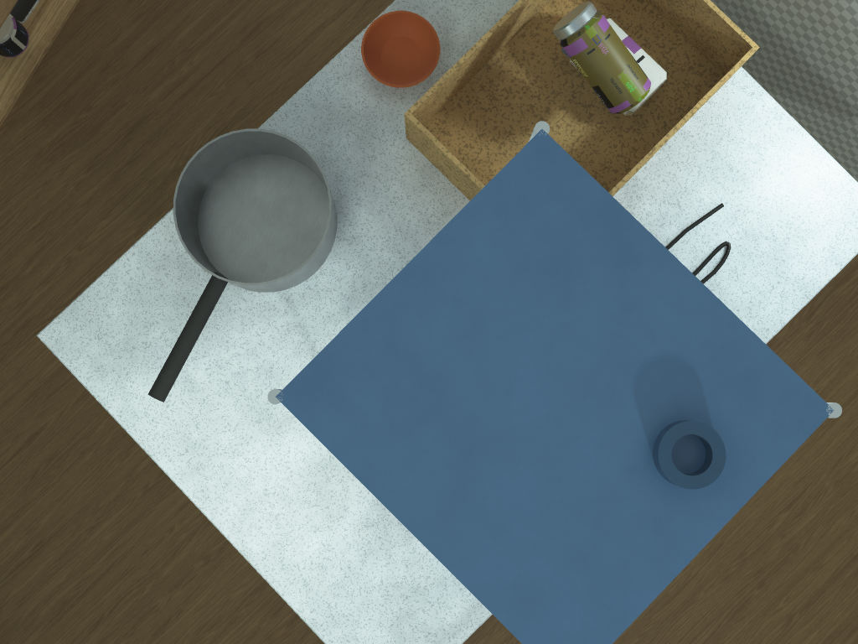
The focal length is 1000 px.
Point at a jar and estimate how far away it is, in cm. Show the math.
Location: (602, 58)
Edges: (569, 13), (636, 104)
Size in pixels = √((636 - 569)² + (104 - 13)²) = 113 px
Actual size ≈ 14.1 cm
Depth = focal length · actual size / size in pixels = 1000 · 14.1 / 113 = 124.8 cm
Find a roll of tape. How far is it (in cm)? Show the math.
Location: (711, 454)
Edges: (653, 445), (725, 463)
Size in pixels = √((725 - 653)² + (463 - 445)²) = 74 px
Actual size ≈ 5.7 cm
Depth = focal length · actual size / size in pixels = 1000 · 5.7 / 74 = 77.0 cm
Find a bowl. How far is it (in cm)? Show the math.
Location: (400, 49)
Edges: (361, 49), (439, 49)
Size in pixels = 439 - 361 = 78 px
Actual size ≈ 10.7 cm
Depth = focal length · actual size / size in pixels = 1000 · 10.7 / 78 = 137.2 cm
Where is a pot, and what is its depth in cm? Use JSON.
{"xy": [248, 224], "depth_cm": 137.1}
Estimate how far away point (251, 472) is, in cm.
135.0
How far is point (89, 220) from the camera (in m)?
2.308
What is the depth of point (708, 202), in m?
1.379
